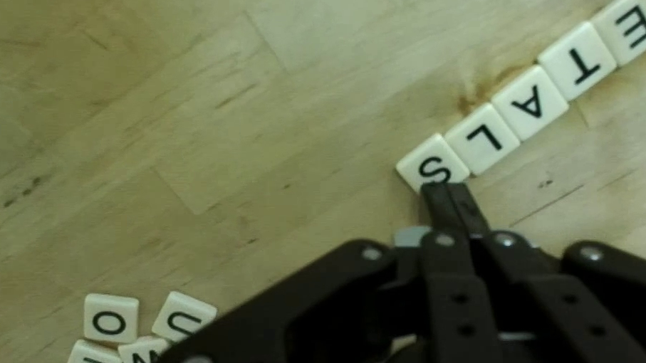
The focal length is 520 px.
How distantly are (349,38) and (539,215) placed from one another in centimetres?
9.3

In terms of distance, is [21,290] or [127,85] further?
[21,290]

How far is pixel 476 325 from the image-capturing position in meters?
0.09

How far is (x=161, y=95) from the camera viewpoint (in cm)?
16.7

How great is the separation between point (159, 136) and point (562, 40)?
13.1 cm

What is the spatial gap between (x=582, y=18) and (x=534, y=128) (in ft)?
0.12

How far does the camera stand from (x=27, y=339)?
206mm

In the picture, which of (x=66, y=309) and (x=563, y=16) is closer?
(x=563, y=16)

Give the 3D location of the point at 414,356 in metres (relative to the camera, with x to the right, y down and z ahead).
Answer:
(0.016, 0.030, 0.091)

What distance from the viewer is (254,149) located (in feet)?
0.57

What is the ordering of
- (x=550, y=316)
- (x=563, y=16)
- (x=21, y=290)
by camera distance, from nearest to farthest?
(x=550, y=316) → (x=563, y=16) → (x=21, y=290)

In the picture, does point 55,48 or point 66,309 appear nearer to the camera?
point 55,48

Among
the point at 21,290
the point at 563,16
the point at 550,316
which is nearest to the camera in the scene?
the point at 550,316

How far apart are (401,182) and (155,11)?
9.5 cm

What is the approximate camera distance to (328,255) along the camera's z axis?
0.12 m

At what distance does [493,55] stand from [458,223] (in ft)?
0.19

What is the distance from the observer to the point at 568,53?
0.517 feet

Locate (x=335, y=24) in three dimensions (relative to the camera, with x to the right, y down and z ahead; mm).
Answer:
(4, -48, 157)

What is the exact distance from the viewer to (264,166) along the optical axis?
0.580 feet

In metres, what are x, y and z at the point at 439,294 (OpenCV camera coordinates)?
(0.022, 0.021, 0.098)

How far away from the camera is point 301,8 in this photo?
15.5 centimetres

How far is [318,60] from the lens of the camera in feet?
0.53
